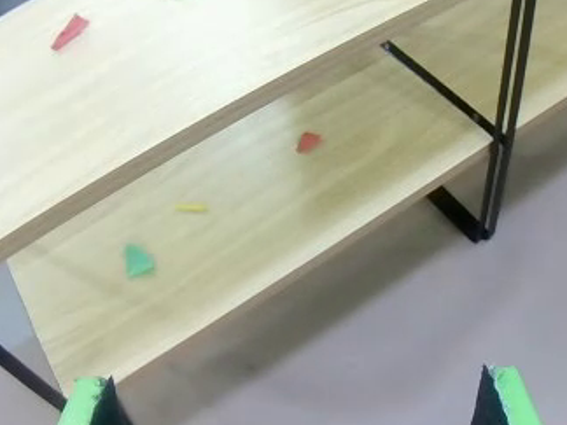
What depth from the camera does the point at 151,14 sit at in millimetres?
375

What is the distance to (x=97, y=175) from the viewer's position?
0.306 meters

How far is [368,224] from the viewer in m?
0.486

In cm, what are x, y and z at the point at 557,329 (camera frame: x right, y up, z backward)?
(26.6, -11.4, -57.1)

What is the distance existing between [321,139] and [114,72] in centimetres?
23.0

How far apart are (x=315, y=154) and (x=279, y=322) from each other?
185 mm

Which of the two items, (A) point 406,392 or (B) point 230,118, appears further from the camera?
(A) point 406,392

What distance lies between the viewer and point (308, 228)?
489 millimetres

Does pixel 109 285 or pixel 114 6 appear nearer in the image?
pixel 114 6

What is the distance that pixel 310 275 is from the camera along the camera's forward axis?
25.43 inches

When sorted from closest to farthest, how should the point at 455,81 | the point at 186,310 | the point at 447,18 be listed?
the point at 186,310
the point at 455,81
the point at 447,18

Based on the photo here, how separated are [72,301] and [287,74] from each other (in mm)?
267

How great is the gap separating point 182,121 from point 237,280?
18.1 cm

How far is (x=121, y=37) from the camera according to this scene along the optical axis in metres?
0.366

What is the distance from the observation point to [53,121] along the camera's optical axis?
333 millimetres

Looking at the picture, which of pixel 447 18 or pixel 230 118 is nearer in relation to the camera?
pixel 230 118

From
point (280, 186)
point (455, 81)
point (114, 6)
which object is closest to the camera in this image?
point (114, 6)

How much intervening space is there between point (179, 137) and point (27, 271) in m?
0.261

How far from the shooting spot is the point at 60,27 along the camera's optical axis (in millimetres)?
383

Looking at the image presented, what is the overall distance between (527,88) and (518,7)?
6.21 inches

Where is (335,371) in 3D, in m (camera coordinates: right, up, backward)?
(0.048, -0.150, -0.584)

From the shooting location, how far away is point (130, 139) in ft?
1.038

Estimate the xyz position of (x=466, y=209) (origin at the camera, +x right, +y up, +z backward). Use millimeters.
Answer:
(196, 4, -661)
